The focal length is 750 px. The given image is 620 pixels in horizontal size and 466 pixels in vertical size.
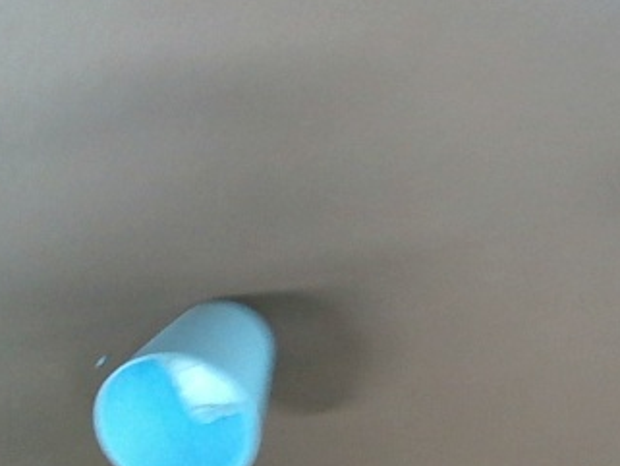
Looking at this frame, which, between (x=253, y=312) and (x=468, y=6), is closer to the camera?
(x=468, y=6)

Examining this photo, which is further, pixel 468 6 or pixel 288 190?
pixel 288 190

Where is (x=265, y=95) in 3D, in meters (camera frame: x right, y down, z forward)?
(-0.022, -0.070, 0.381)

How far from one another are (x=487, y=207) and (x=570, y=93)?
0.071 metres

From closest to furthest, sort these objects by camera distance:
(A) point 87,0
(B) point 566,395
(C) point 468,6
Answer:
(C) point 468,6, (A) point 87,0, (B) point 566,395

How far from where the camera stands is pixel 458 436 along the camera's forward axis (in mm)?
429

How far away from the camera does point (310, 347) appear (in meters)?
0.424

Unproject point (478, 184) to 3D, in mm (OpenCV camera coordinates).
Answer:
(87, -25, 378)

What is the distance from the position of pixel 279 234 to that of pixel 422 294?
84 millimetres

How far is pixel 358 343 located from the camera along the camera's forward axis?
1.375ft

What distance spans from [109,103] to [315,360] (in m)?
0.178

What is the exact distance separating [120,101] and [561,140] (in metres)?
0.225

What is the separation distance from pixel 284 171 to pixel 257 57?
0.060 metres

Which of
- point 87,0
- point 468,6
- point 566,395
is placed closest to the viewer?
point 468,6

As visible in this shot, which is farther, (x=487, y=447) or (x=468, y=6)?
(x=487, y=447)

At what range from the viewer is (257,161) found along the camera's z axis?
39.3 cm

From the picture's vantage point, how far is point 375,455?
44.2 centimetres

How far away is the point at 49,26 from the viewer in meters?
0.387

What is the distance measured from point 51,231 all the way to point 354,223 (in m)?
0.168

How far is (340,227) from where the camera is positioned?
0.398 m

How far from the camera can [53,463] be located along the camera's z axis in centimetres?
47.9

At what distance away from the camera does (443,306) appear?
40.3 cm

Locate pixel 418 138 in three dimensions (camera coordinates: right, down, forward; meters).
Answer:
(0.055, -0.048, 0.375)
